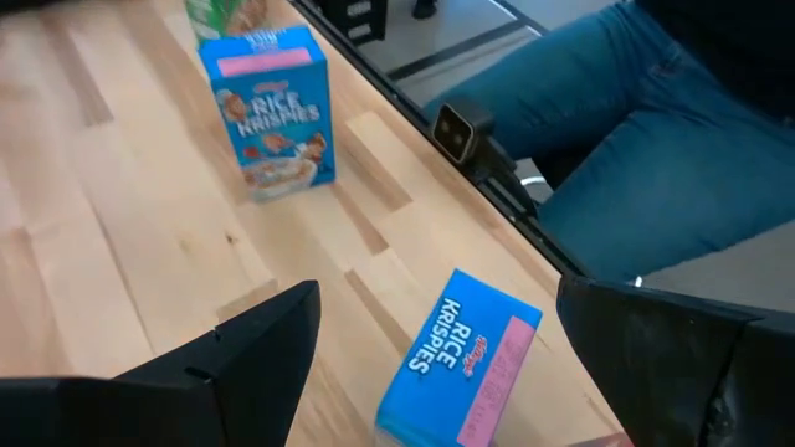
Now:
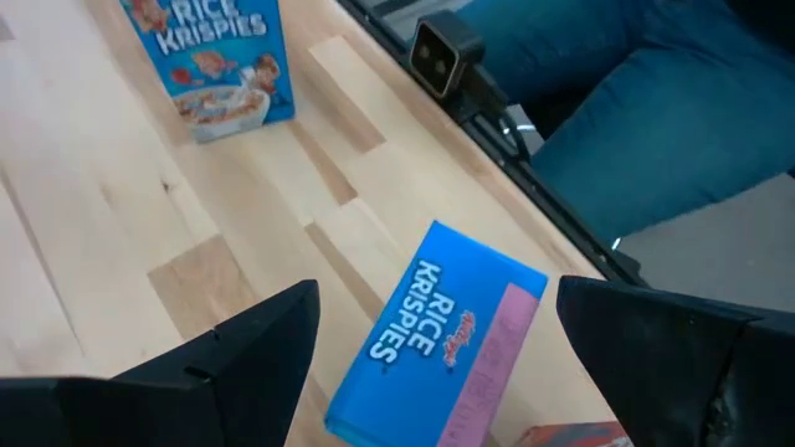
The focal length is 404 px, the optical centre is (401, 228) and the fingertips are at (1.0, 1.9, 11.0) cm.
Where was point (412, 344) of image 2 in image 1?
[440, 360]
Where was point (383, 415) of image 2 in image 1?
[419, 411]
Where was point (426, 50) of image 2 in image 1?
[446, 125]
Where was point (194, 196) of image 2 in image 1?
[252, 248]
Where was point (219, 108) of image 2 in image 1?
[276, 175]
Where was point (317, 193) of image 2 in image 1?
[354, 245]
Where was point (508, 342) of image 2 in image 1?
[512, 360]
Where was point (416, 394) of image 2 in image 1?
[443, 396]
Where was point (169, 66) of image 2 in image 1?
[244, 145]
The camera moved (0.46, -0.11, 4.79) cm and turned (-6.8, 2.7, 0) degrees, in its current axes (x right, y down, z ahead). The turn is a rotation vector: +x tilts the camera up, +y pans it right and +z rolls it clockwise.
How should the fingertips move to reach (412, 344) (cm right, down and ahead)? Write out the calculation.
Same point in image 1: (440, 360)
Lens distortion: small
Corrected for the turn = (440, 360) rotated by (6.8, -2.7, 0) degrees = (420, 308)
Disparity in y = 308 − 344 = -36 px
Pixels from centre = 308 − 228 = 80 px
Depth = (focal length × move down − pixels from centre × move ahead) ÷ disparity = (404 × (-0.11) − 80 × 4.79) ÷ (-36) = (-44.44 − 383.2) ÷ (-36) = -427.64 ÷ (-36) = 11.9 cm
Right of the camera = (x − centre x) × depth ÷ focal length = (412 − 401) × 11.9 ÷ 404 = 0.3 cm
Down from the camera = (y − centre y) × depth ÷ focal length = (344 − 228) × 11.9 ÷ 404 = 3.4 cm
From the fingertips = (right, down, depth) − fingertips = (0.3, 3.4, 11.9) − (1.0, 1.9, 11.0) = (-0.7, 1.5, 0.9) cm
Would closing now pinch that exact spot? maybe
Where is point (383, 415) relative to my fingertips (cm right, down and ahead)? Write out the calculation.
Same point in image 1: (419, 411)
Lens distortion: small
Corrected for the turn = (419, 411) rotated by (6.8, -2.7, 0) degrees = (400, 356)
Disparity in y = 356 − 415 = -59 px
Pixels from centre = 356 − 228 = 128 px
Depth = (focal length × move down − pixels from centre × move ahead) ÷ disparity = (404 × (-0.11) − 128 × 4.79) ÷ (-59) = (-44.44 − 613.12) ÷ (-59) = -657.56 ÷ (-59) = 11.1 cm
Right of the camera = (x − centre x) × depth ÷ focal length = (383 − 401) × 11.1 ÷ 404 = -0.5 cm
Down from the camera = (y − centre y) × depth ÷ focal length = (415 − 228) × 11.1 ÷ 404 = 5.1 cm
From the fingertips = (right, down, depth) − fingertips = (-0.5, 5.1, 11.1) − (1.0, 1.9, 11.0) = (-1.5, 3.2, 0.1) cm
Would closing now pinch that exact spot? no
